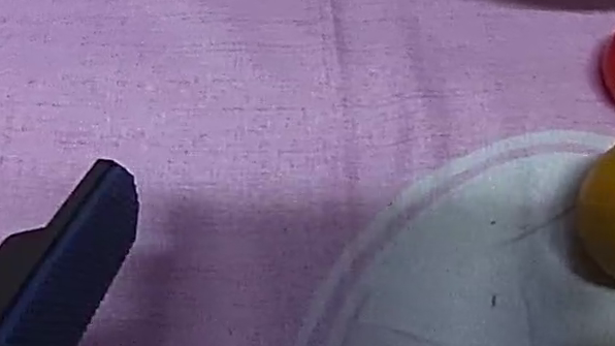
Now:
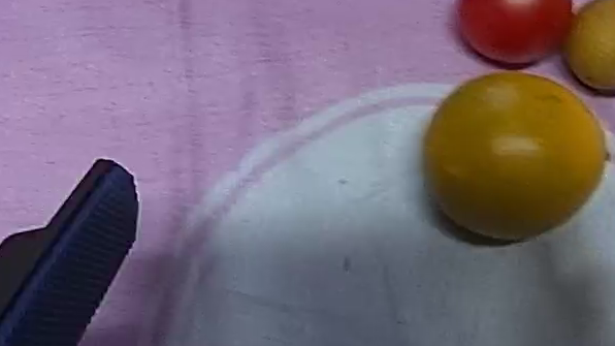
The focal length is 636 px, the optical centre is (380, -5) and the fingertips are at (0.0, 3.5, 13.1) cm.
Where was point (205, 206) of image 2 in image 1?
[360, 241]
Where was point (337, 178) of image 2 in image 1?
[488, 219]
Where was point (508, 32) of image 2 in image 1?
out of view
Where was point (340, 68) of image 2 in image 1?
[493, 109]
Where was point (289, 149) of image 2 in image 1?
[443, 188]
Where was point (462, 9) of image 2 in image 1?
[609, 61]
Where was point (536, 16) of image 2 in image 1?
out of view
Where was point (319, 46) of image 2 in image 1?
[474, 85]
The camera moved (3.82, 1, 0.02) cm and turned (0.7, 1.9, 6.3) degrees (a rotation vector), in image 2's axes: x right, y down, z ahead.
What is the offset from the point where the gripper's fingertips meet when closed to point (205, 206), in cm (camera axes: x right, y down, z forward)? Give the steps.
Same point in image 1: (360, 241)
Lens distortion: too large to triangulate
Depth by eye ≈ 13.9 cm
Right of the camera ≈ -4.1 cm
Down from the camera ≈ 4.9 cm
From the fingertips = (right, down, depth) − fingertips = (-4.1, 4.9, 13.9) − (0.0, 3.5, 13.1) = (-4.1, 1.4, 0.8) cm
Between the fingers? maybe
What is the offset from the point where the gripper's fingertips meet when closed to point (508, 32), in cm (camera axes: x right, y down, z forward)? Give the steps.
Same point in image 1: out of view, so can't triangulate
Depth by eye ≈ 16.0 cm
Right of the camera = (x − centre x) × depth ÷ focal length = (508 − 380) × 16.0 ÷ 636 = 3.2 cm
Down from the camera = (y − centre y) × depth ÷ focal length = (32 − (-5)) × 16.0 ÷ 636 = 0.9 cm
From the fingertips = (right, down, depth) − fingertips = (3.2, 0.9, 16.0) − (0.0, 3.5, 13.1) = (3.2, -2.6, 2.9) cm
Between the fingers? no
